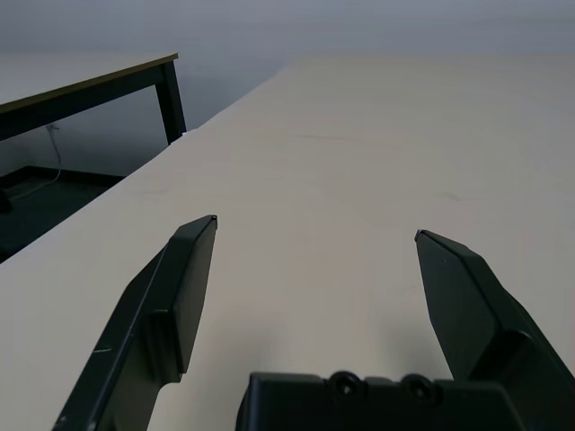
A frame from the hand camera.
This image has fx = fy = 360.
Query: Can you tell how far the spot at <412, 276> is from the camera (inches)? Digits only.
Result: 8.0
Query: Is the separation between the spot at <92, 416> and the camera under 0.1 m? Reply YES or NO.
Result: YES
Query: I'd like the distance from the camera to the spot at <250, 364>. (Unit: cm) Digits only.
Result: 16.2
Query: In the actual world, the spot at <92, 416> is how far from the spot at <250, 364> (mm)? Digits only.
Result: 110
